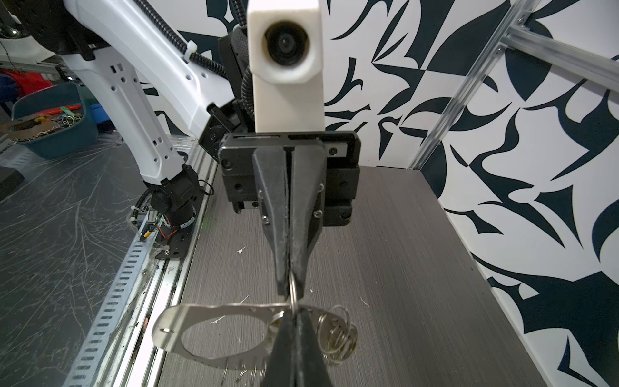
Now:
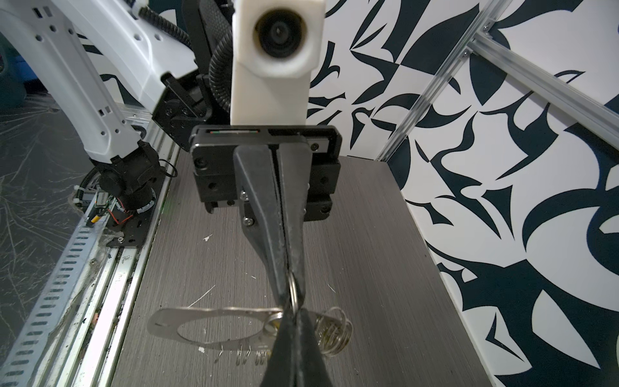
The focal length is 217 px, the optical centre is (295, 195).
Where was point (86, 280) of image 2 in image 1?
[139, 288]
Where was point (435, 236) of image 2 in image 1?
[482, 247]
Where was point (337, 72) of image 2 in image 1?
[360, 85]
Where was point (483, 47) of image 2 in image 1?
[520, 41]
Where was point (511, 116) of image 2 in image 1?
[562, 108]
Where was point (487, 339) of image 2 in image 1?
[560, 368]
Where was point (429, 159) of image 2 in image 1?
[468, 163]
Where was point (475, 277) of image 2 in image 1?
[536, 293]
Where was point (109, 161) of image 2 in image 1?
[159, 183]
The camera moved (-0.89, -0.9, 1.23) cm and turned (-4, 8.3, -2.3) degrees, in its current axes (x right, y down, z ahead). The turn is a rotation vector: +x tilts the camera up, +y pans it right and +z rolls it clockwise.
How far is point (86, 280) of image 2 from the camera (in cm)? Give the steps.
Match in image 1: (139, 288)
Lens distortion: small
Without the rotation = (139, 288) rotated by (4, -8.3, 2.3) degrees = (87, 274)
Parallax in y = 274 - 280 = -6 px, too small to triangulate
Depth ~ 36.8 cm
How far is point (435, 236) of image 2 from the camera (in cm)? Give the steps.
Match in image 1: (482, 247)
Lens distortion: small
Without the rotation = (482, 247) rotated by (4, -8.3, 2.3) degrees = (429, 233)
Parallax in x = 429 - 435 = -6 px, too small to triangulate
Depth ~ 65.2 cm
